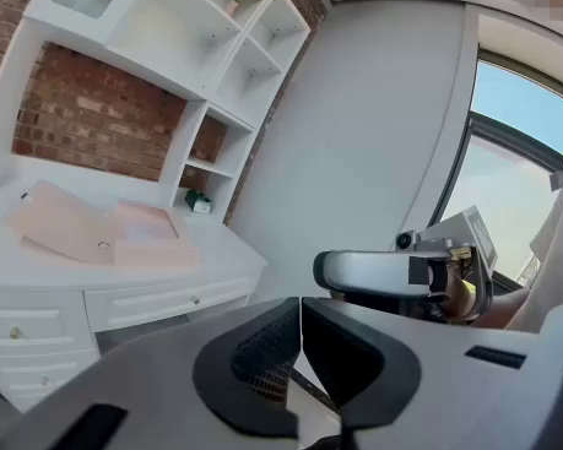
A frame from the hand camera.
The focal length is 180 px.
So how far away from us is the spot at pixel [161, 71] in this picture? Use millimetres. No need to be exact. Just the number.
435

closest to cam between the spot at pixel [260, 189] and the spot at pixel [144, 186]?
spot at pixel [144, 186]

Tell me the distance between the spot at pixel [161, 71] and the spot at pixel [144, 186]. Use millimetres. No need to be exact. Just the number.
535

